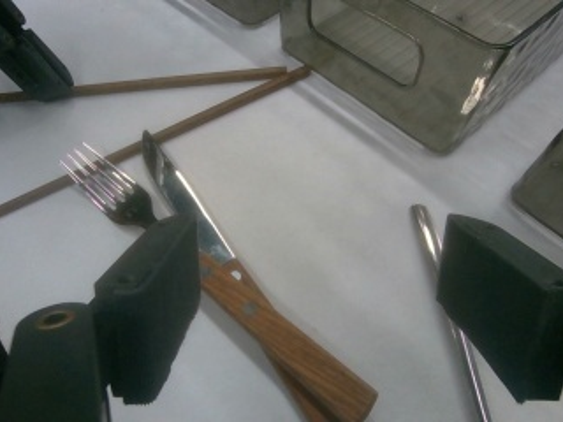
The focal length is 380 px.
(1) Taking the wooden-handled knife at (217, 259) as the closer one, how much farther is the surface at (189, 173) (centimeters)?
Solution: Roughly 3.7cm
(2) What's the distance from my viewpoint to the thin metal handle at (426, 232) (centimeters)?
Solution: Roughly 20.3cm
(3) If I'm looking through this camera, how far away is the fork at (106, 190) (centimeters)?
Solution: Roughly 22.0cm
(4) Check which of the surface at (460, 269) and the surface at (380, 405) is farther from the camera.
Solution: The surface at (380, 405)
